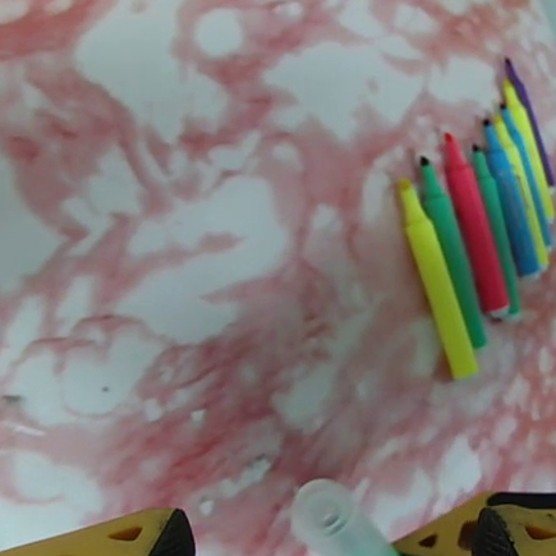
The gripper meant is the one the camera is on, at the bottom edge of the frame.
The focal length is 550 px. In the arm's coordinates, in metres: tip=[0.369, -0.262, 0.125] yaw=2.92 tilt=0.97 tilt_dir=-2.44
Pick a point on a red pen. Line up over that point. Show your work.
Red pen: at (460, 177)
Going straight down, the gripper lands at: (120, 460)
Offset right in the image: about 0.200 m
Offset up in the image: about 0.161 m
Image right, in the arm's axes = (cos(yaw), sin(yaw)) = (cos(2.92), sin(2.92)) = (-0.976, 0.220)
Image up, in the arm's axes = (-sin(yaw), cos(yaw)) = (-0.220, -0.976)
Move = offset right * image right + offset up * image up = 0.200 * (-0.976, 0.220) + 0.161 * (-0.220, -0.976) = (-0.231, -0.113) m
Target = tip + move = (0.369, -0.262) + (-0.231, -0.113) = (0.138, -0.375) m
Distance to move = sqrt((-0.231)^2 + (-0.113)^2) = 0.257 m
Lined up before moving (within 0.02 m)? 0.257 >= 0.02, so no
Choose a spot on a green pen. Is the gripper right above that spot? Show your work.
Green pen: at (439, 208)
Going straight down, the gripper lands at: (120, 460)
Offset right in the image: about 0.173 m
Offset up in the image: about 0.132 m
Image right, in the arm's axes = (cos(yaw), sin(yaw)) = (cos(2.92), sin(2.92)) = (-0.976, 0.220)
Image up, in the arm's axes = (-sin(yaw), cos(yaw)) = (-0.220, -0.976)
Move = offset right * image right + offset up * image up = 0.173 * (-0.976, 0.220) + 0.132 * (-0.220, -0.976) = (-0.198, -0.091) m
Target = tip + move = (0.369, -0.262) + (-0.198, -0.091) = (0.171, -0.353) m
Distance to move = sqrt((-0.198)^2 + (-0.091)^2) = 0.218 m
Lined up (within 0.02 m)? 0.218 >= 0.02, so no
